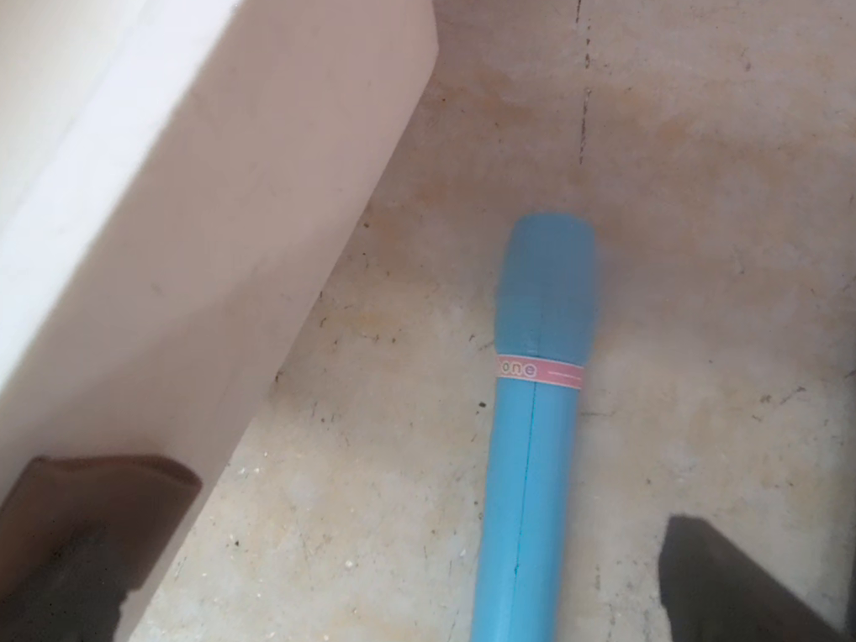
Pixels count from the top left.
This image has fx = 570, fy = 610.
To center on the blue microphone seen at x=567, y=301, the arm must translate right.
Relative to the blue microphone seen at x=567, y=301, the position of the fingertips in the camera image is lower.
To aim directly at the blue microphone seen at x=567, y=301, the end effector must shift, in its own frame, down.
